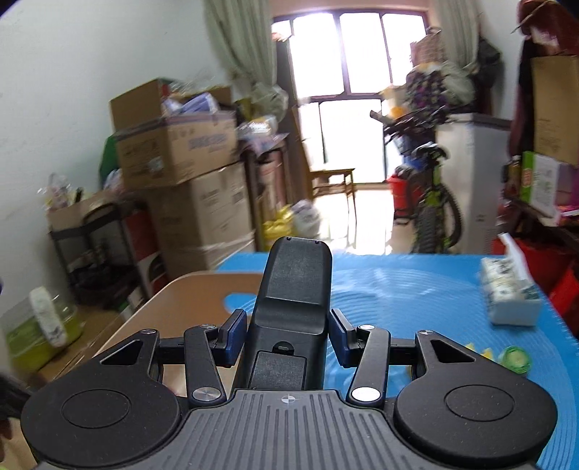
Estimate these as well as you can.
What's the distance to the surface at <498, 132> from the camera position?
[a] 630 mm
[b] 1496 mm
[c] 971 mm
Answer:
[c]
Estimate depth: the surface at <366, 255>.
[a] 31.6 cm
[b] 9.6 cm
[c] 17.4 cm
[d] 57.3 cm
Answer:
[d]
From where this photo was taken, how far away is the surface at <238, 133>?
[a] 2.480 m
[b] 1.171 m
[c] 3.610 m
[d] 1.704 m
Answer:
[b]
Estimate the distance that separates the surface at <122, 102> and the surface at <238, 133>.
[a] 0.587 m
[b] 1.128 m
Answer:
[a]
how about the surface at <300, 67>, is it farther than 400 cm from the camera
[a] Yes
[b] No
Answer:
[b]
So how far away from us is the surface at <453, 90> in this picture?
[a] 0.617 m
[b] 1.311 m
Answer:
[b]
